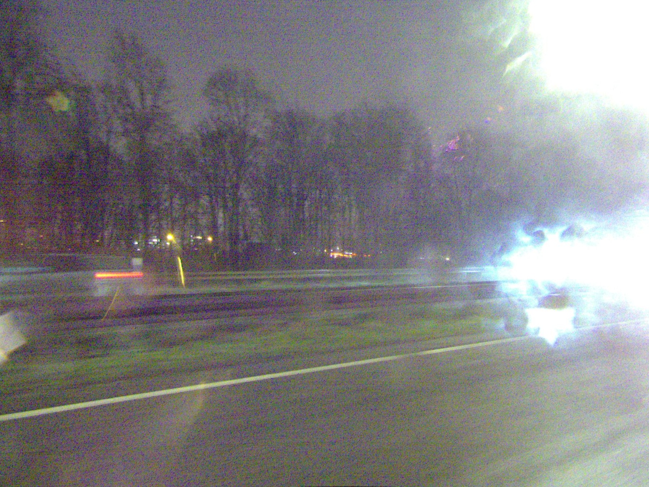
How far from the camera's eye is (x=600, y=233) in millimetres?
12450

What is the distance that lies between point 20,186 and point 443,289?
17.7m

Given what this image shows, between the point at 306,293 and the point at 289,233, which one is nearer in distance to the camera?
the point at 306,293

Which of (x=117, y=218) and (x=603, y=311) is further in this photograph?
(x=117, y=218)

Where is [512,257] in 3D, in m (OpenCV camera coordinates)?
(13.98, 1.01, 28.78)

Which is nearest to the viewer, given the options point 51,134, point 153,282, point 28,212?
point 153,282

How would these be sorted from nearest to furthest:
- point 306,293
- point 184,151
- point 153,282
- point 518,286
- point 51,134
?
point 306,293 → point 518,286 → point 153,282 → point 51,134 → point 184,151

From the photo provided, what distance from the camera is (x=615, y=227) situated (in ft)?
39.8

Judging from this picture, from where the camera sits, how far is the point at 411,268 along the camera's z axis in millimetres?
20033

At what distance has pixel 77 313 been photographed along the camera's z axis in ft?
16.6

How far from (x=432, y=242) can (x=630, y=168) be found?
46.2 feet

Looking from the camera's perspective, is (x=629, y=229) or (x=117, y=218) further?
(x=117, y=218)

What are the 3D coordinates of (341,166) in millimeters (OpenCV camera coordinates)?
(1156, -4934, 26550)

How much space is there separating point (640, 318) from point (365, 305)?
6.02 metres

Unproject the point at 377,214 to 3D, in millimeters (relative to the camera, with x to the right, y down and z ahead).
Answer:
(3318, -1744, 24748)

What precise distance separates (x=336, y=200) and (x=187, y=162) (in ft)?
35.3

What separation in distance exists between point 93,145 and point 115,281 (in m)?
34.7

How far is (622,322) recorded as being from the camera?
771cm

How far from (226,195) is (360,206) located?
52.9 ft

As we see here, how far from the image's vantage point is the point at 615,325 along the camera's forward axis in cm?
729

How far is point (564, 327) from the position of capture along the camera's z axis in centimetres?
708

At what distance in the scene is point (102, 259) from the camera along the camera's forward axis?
37.0 ft

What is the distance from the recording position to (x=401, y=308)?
7730 mm
